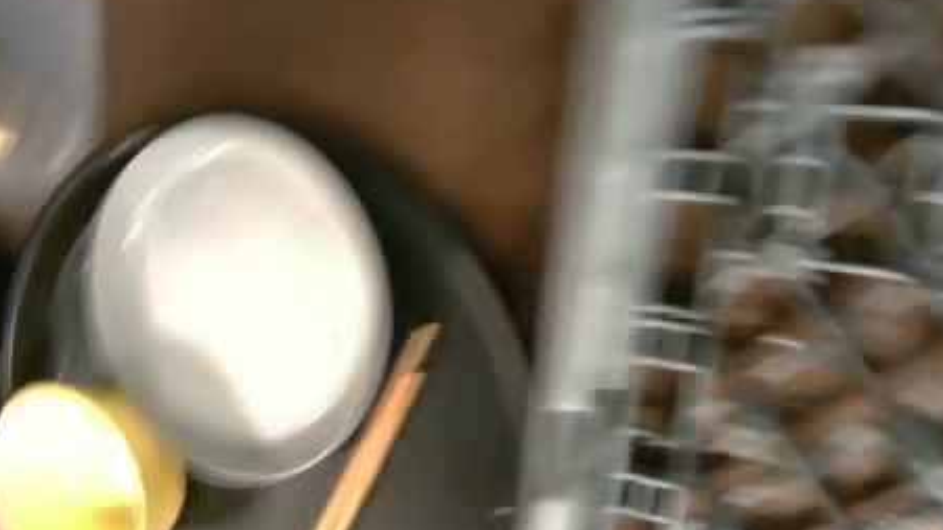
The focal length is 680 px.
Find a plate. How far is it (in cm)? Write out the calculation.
Location: (242, 294)
Opposite edges: (126, 166), (357, 423)
Apparent span = √((357 - 126)² + (423 - 166)²) = 346 px
True span ≈ 18.9 cm
Depth = focal length · true span / apparent span = 680 · 18.9 / 346 = 37.1 cm
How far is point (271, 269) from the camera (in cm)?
36.2
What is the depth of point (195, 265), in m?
0.38
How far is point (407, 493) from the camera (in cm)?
35.3
